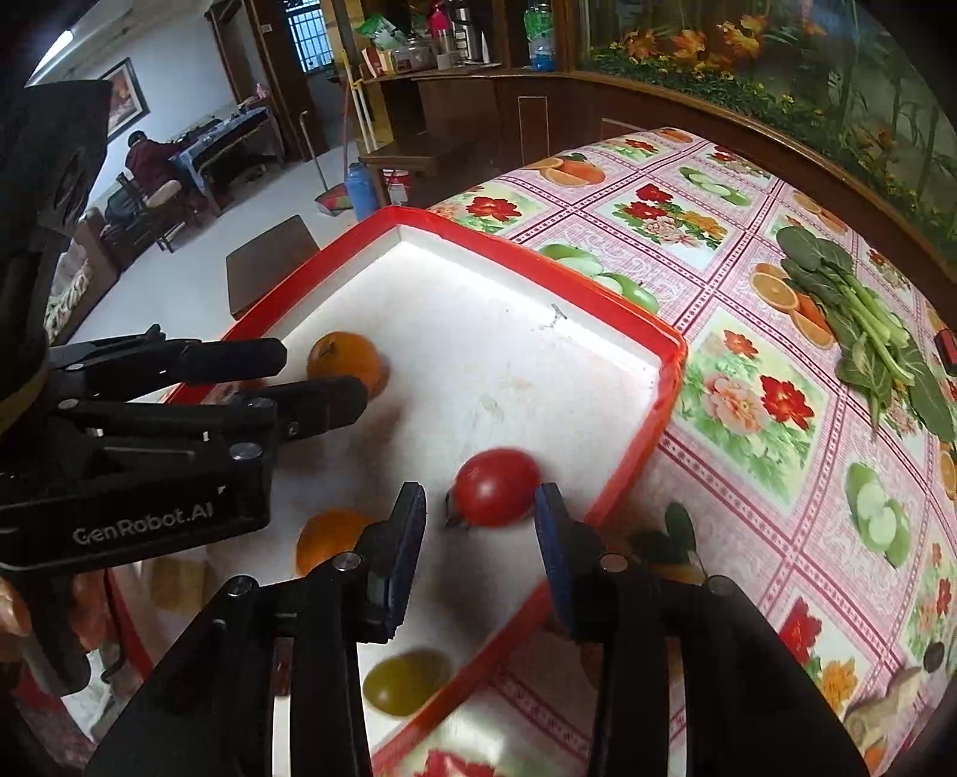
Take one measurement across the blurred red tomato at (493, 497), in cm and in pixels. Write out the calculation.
True size ≈ 3.0 cm
Opposite edges: (492, 528), (495, 448)
Size in pixels = √((495 − 492)² + (528 − 448)²) = 80 px
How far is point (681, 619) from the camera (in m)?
0.061
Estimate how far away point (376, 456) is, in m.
0.160
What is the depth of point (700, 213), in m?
0.251
